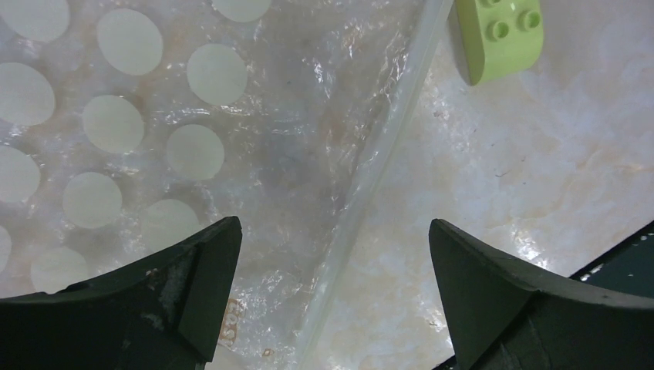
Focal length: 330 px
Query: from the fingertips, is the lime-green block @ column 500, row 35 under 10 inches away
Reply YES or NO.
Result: YES
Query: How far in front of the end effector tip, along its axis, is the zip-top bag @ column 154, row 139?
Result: Around 2.0 inches
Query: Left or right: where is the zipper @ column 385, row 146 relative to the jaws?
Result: Right
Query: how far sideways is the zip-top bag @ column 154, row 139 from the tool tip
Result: Left by 3.8 inches
